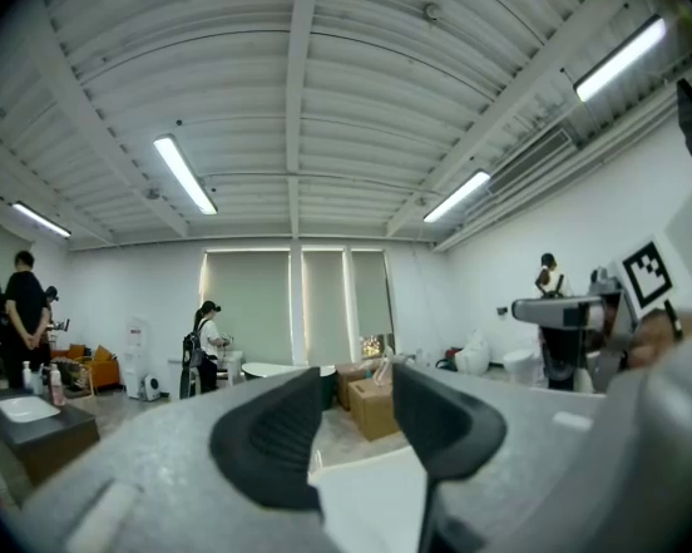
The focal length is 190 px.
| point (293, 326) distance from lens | 10.3 feet |
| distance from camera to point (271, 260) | 11.0 feet |
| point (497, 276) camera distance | 9.9 feet |
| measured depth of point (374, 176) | 7.9 feet |
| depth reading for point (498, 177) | 7.0 feet |
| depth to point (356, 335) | 11.0 feet |
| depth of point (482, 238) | 10.9 feet |
